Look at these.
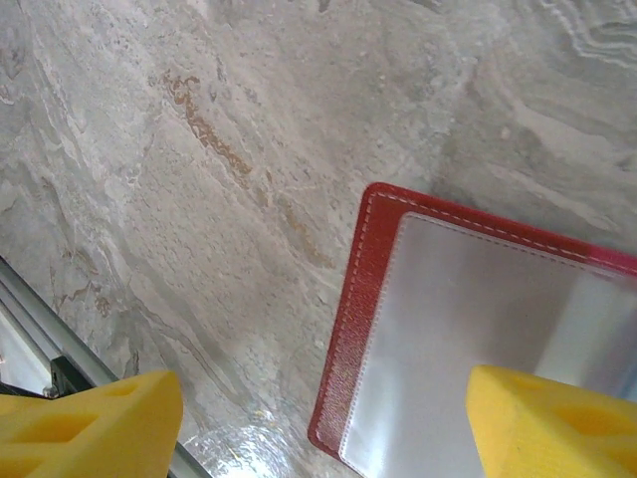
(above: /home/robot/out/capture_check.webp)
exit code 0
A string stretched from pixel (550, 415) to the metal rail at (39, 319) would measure 17.5 in.
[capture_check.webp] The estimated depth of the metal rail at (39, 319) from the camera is 14.8 in.
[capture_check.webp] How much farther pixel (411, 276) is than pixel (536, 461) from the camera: 1.9 in.
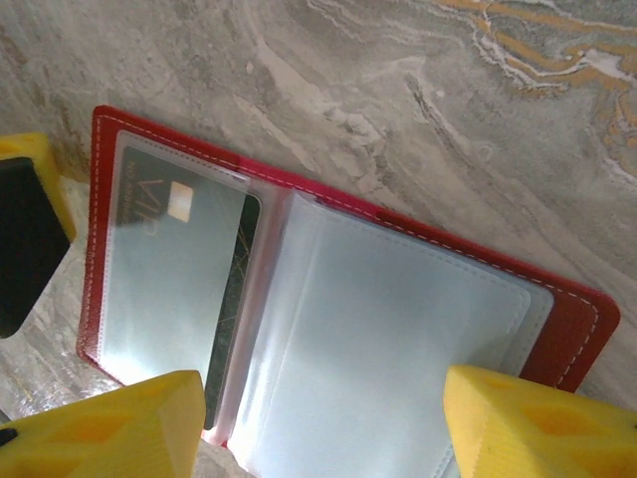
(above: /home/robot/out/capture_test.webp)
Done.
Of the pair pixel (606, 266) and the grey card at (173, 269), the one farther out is the grey card at (173, 269).
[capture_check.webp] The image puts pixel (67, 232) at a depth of 11.6 in.
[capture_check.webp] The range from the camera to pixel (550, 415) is 2.6 in.
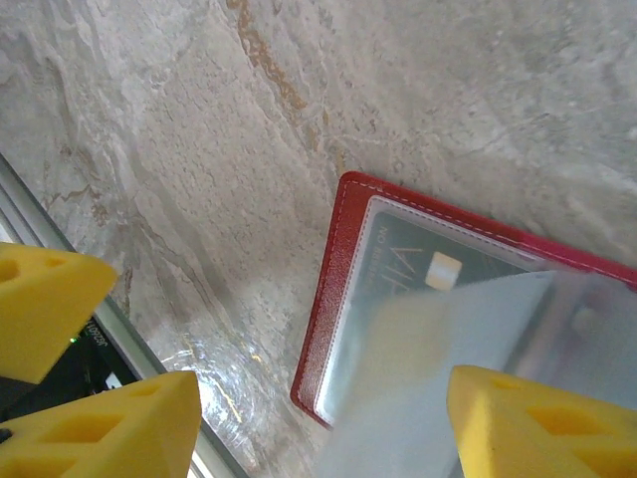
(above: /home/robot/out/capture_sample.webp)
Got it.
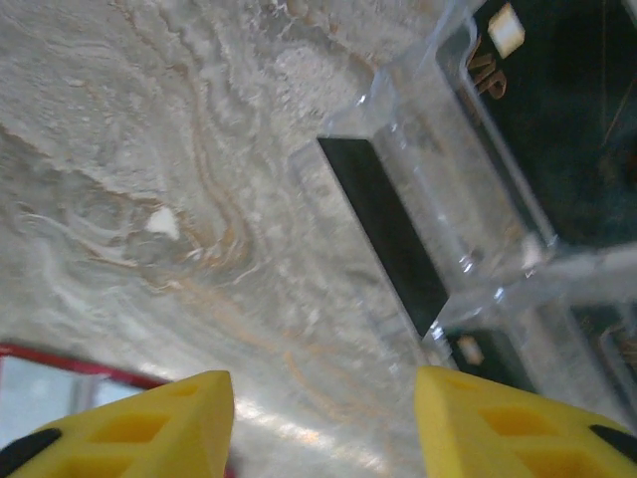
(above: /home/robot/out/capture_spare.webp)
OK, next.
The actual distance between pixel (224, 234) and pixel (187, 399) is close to 6.2 in.
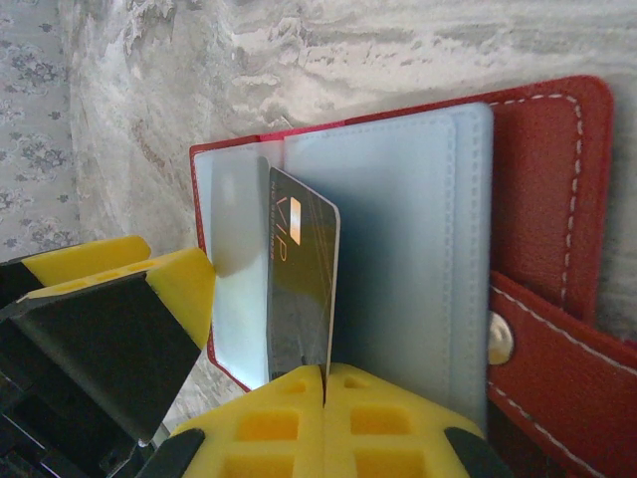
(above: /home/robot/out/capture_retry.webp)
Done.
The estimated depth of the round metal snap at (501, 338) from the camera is 2.8 in.
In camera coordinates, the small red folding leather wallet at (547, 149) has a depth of 2.5 in.
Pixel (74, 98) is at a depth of 17.9 in.
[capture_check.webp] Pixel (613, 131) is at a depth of 3.5 in.
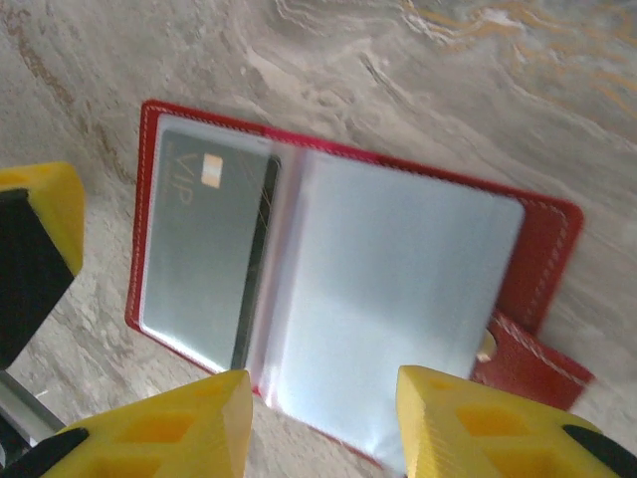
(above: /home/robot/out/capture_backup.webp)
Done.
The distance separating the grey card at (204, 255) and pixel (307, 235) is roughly 1.7 in.
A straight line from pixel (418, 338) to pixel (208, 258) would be 3.2 in long.
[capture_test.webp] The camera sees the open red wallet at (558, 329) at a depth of 3.5 in.
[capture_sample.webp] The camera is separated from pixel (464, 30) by 4.2 in.
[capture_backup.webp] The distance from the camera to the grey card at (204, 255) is 5.9 in.
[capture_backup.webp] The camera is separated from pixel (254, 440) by 6.6 in.
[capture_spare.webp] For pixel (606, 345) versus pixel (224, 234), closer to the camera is pixel (606, 345).
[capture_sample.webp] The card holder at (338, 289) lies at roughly 5.7 in from the camera.
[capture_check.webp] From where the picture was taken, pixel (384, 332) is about 4.9 in away.
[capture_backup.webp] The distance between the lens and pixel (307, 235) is 5.5 in.
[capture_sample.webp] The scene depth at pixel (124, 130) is 8.9 in.
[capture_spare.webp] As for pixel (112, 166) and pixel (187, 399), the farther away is pixel (112, 166).
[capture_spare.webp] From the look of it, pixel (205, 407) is 3.0 in from the camera.
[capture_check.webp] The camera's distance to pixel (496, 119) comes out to 4.1 in.
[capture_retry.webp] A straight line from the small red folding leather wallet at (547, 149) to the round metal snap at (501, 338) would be 1.4 in long.
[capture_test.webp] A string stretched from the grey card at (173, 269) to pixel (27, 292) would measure 1.9 in.
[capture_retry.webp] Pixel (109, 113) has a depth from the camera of 12.9 in.
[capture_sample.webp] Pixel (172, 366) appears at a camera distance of 9.6 in.
